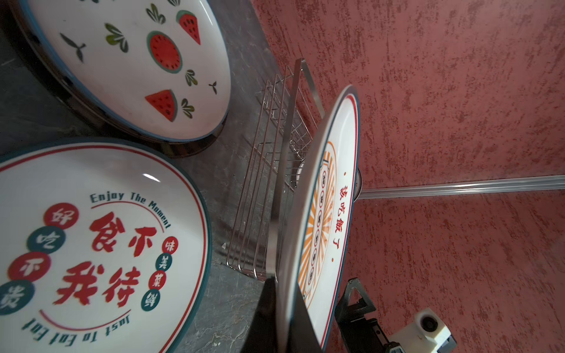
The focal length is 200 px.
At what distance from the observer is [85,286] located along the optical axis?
157mm

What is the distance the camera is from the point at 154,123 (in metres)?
0.205

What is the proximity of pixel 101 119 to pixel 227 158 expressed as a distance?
0.188m

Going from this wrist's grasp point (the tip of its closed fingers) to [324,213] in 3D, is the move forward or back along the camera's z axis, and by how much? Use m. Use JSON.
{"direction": "forward", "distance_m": 0.078}

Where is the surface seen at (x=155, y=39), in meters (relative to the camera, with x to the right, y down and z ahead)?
(-0.135, -0.138, 0.215)

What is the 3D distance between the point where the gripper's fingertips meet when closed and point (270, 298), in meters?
0.017

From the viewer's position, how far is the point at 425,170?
795mm

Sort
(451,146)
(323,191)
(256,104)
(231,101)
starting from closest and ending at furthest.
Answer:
(323,191), (231,101), (256,104), (451,146)

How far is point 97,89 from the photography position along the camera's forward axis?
0.163 meters

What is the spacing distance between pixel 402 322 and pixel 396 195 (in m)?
0.468

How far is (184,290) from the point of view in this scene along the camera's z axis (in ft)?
0.743

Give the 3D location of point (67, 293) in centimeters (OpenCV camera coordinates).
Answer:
(-15.9, 8.2, 14.7)

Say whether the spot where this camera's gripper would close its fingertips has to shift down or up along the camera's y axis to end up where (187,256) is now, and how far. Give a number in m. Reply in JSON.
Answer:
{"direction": "down", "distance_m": 0.040}

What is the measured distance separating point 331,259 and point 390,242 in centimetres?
77.5

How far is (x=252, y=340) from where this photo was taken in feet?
0.200

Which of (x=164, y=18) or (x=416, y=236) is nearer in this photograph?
(x=164, y=18)

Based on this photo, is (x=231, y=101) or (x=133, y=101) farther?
(x=231, y=101)

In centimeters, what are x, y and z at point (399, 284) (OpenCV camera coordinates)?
(44.7, 38.1, 73.9)

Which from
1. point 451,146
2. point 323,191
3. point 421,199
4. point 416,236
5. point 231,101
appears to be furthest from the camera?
point 421,199

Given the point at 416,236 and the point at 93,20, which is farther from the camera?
the point at 416,236

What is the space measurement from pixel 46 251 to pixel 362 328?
1.287ft

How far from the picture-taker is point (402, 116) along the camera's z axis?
0.631m

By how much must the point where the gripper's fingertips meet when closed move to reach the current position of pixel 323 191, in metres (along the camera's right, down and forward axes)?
(0.035, -0.039, 0.061)

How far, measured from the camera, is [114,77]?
17.8cm

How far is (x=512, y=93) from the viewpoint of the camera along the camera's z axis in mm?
513

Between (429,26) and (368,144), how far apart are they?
366 millimetres

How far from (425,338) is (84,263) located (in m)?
0.409
